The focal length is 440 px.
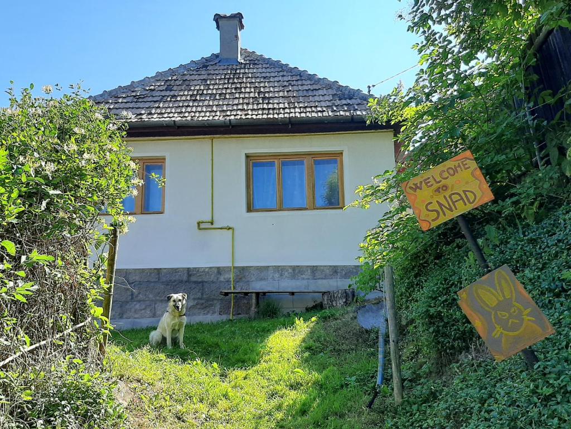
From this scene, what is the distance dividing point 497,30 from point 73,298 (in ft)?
14.9

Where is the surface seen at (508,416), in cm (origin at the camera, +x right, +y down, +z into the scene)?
(146, 132, 288)

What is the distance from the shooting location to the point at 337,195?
9328 millimetres

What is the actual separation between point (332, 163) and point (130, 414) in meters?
6.73

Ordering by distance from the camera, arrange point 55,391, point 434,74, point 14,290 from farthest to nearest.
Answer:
point 434,74 > point 55,391 > point 14,290

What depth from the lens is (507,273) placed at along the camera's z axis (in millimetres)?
2947

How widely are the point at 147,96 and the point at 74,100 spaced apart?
280 inches

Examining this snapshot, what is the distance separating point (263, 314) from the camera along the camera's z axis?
8.60 metres

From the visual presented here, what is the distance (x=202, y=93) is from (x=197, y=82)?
2.22 feet

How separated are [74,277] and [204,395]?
1913 millimetres

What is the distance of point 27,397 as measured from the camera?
282 centimetres

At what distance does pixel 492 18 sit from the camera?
407 cm

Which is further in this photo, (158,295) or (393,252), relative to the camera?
(158,295)

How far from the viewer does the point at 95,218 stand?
3766mm

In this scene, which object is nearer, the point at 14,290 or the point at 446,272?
the point at 14,290

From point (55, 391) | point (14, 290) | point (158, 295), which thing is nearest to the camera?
point (14, 290)

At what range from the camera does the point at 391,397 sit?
4.19 m

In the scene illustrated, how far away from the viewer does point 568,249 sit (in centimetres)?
353

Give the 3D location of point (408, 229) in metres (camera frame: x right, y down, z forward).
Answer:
(1.30, 0.16, 4.66)

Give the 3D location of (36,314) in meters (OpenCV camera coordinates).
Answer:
(-1.80, 0.72, 3.17)

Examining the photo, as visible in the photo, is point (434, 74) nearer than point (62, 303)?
No

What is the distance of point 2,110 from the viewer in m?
3.39

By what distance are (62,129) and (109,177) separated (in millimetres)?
531
